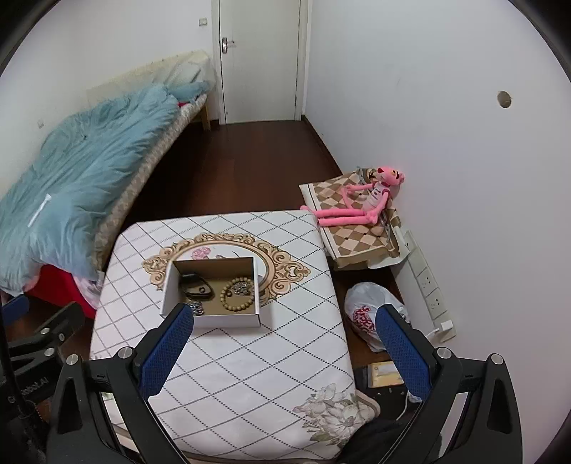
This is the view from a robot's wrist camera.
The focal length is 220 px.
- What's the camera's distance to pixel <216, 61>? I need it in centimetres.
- 159.5 cm from the camera.
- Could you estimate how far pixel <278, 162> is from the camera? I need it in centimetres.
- Close to 163.6 cm.
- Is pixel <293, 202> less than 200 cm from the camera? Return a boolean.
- True
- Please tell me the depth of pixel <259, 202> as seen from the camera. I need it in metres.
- That's 1.331 m.
